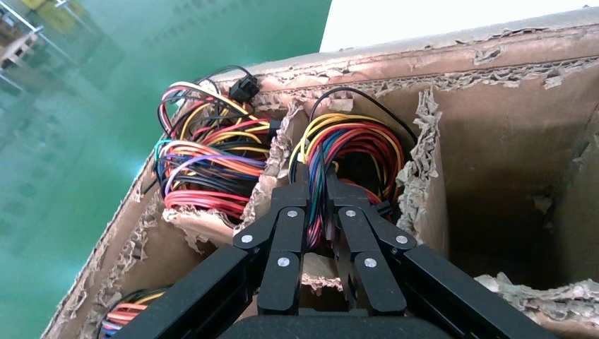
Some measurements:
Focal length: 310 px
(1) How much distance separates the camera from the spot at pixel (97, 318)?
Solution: It's roughly 0.180 meters from the lens.
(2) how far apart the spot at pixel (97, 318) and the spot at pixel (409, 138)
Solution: Straight line: 0.215 meters.
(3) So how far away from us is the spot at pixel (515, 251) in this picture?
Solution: Its depth is about 0.265 meters.
